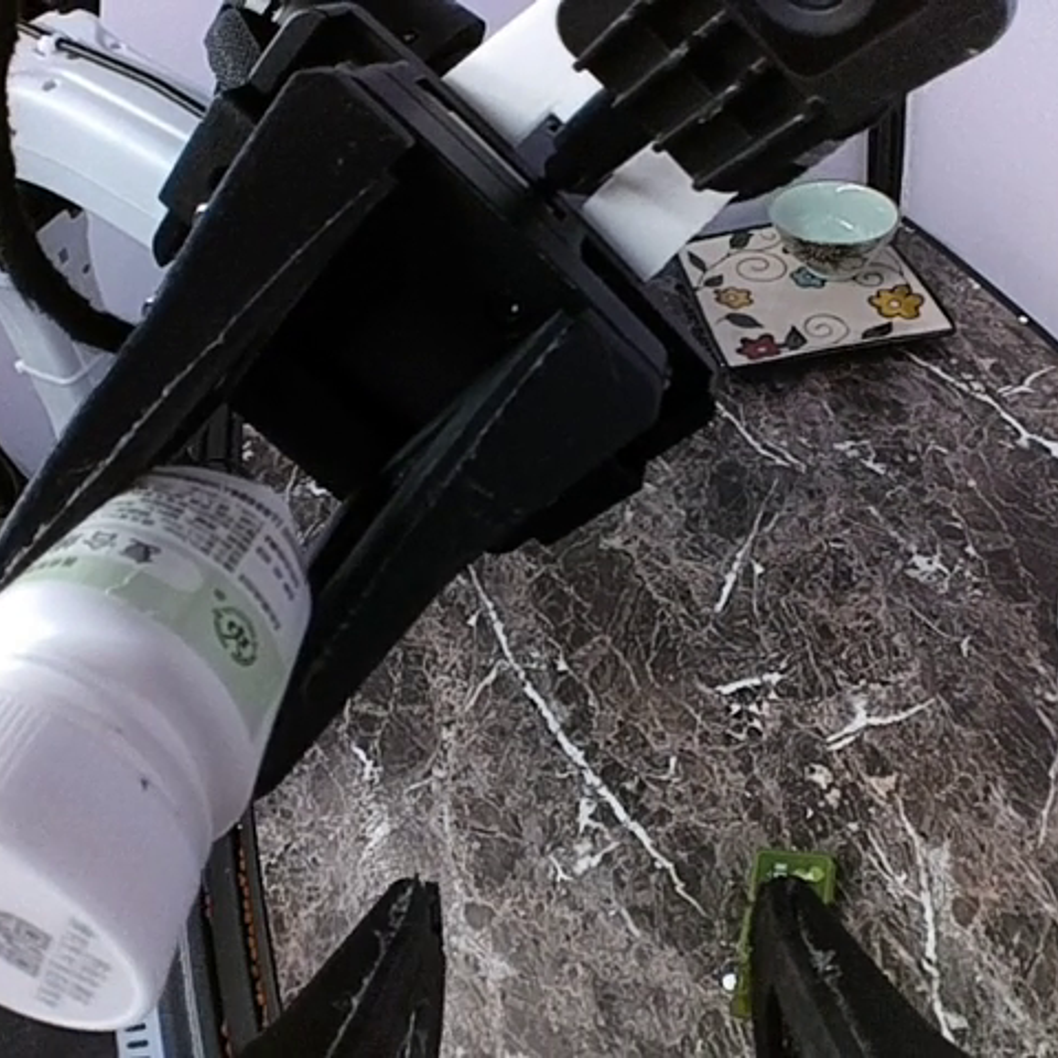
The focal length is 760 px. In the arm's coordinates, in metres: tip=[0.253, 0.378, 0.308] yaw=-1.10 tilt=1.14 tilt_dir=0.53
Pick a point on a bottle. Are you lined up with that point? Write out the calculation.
Bottle: at (93, 739)
Spot straight below the gripper: (680, 1015)
Gap right in the picture ≈ -0.022 m
Gap up in the picture ≈ -0.004 m
Picture right, in the arm's axes = (cos(yaw), sin(yaw)) = (cos(-1.10), sin(-1.10)) = (0.454, -0.891)
Picture up, in the arm's axes = (-sin(yaw), cos(yaw)) = (0.891, 0.454)
Move = gap right × picture right + gap up × picture up = -0.022 × (0.454, -0.891) + (-0.004) × (0.891, 0.454) = (-0.014, 0.018) m
New position = tip + move = (0.253, 0.378) + (-0.014, 0.018) = (0.239, 0.396) m
Distance to move = √((-0.014)² + 0.018²) = 0.023 m
Lined up (within 0.02 m)? 0.023 ≥ 0.02, so no
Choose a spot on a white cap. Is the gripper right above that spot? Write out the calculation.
White cap: at (54, 854)
Spot straight below the gripper: (680, 1015)
Gap right in the picture ≈ -0.022 m
Gap up in the picture ≈ -0.012 m (measured in the arm's xy plane; from this camera angle, the point appears above the landing spot)
Picture right, in the arm's axes = (cos(yaw), sin(yaw)) = (cos(-1.10), sin(-1.10)) = (0.454, -0.891)
Picture up, in the arm's axes = (-sin(yaw), cos(yaw)) = (0.891, 0.454)
Move = gap right × picture right + gap up × picture up = -0.022 × (0.454, -0.891) + (-0.012) × (0.891, 0.454) = (-0.021, 0.014) m
New position = tip + move = (0.253, 0.378) + (-0.021, 0.014) = (0.232, 0.392) m
Distance to move = √((-0.021)² + 0.014²) = 0.025 m
Lined up (within 0.02 m)? 0.025 ≥ 0.02, so no
